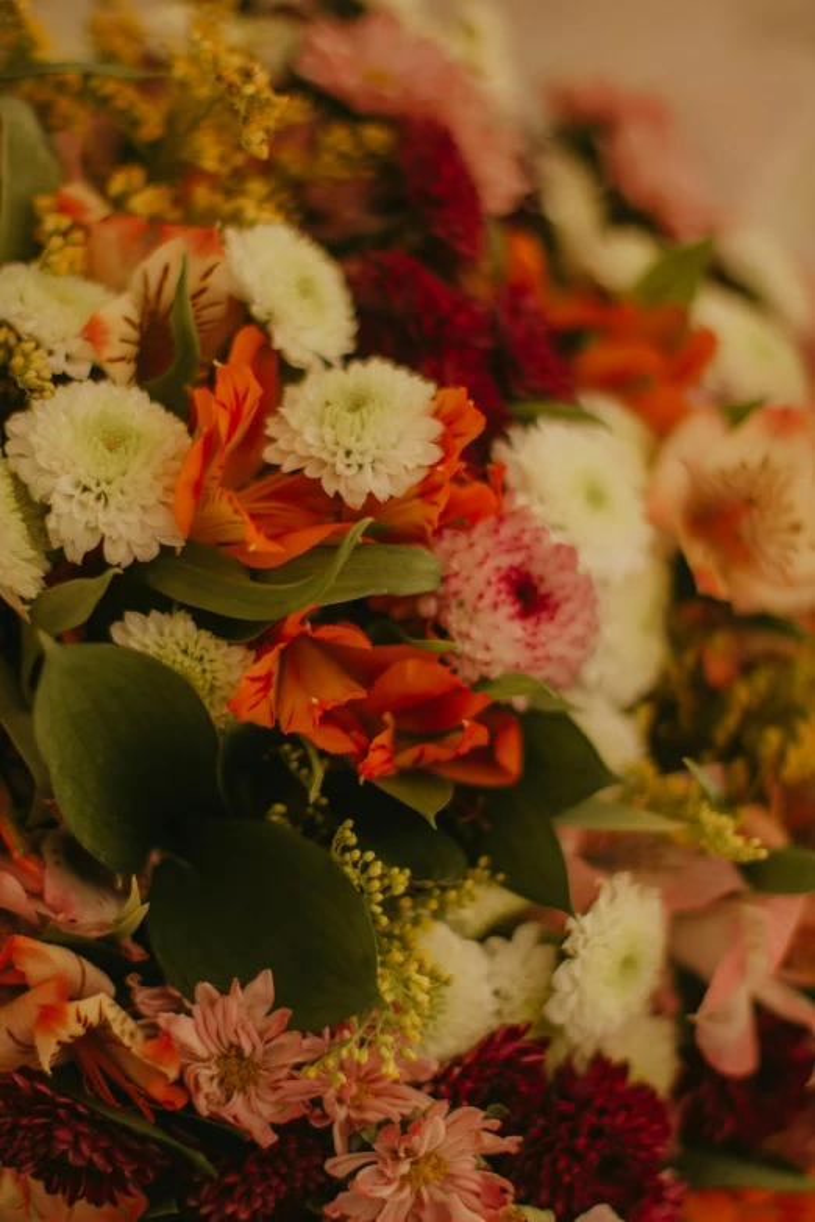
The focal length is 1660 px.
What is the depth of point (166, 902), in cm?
42.8
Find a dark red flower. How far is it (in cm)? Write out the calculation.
Pixel: (441, 186)
Opposite edges: (411, 119), (473, 258)
Size in pixels = √((473 − 411)² + (258 − 119)²) = 152 px
Physical size ≈ 4.7 cm
Distance from the camera = focal length × physical size ÷ size in pixels = 1660 × 4.7 ÷ 152 = 51.3 cm
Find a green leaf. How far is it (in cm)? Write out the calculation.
Pixel: (266, 921)
Opposite edges: (158, 866), (375, 977)
Size in pixels = √((375 − 158)² + (977 − 866)²) = 244 px
Physical size ≈ 6.2 cm
Distance from the camera = focal length × physical size ÷ size in pixels = 1660 × 6.2 ÷ 244 = 42.2 cm
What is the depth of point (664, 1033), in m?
0.485
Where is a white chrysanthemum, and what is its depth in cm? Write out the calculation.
Pixel: (608, 962)
Opposite edges: (572, 1046), (640, 887)
Size in pixels = √((640 − 572)² + (1046 − 887)²) = 173 px
Physical size ≈ 4.8 cm
Distance from the camera = focal length × physical size ÷ size in pixels = 1660 × 4.8 ÷ 173 = 46.1 cm
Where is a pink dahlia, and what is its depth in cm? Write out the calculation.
Pixel: (512, 601)
Opposite edges: (453, 528), (575, 674)
Size in pixels = √((575 − 453)² + (674 − 528)²) = 190 px
Physical size ≈ 5.1 cm
Distance from the camera = focal length × physical size ÷ size in pixels = 1660 × 5.1 ÷ 190 = 44.6 cm
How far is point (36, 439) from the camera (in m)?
0.416
